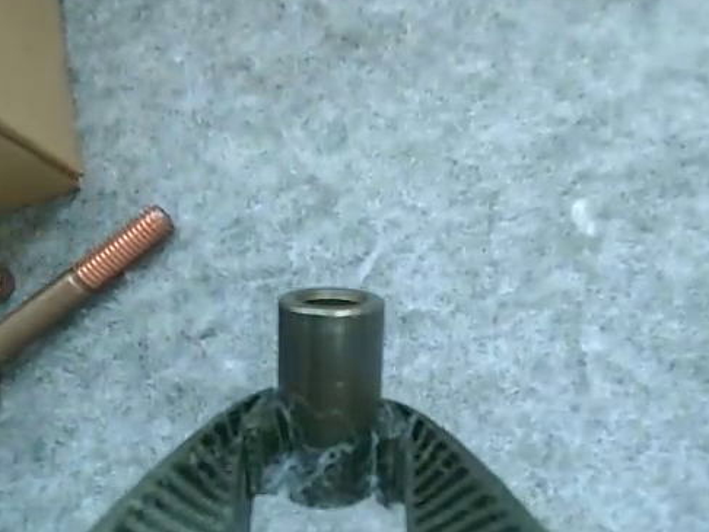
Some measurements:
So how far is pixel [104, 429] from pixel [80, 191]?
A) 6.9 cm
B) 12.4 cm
A)
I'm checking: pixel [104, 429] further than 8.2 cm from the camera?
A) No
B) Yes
B)
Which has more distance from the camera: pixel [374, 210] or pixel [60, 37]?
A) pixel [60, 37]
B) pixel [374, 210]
A)
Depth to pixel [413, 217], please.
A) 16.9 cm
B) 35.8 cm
A)
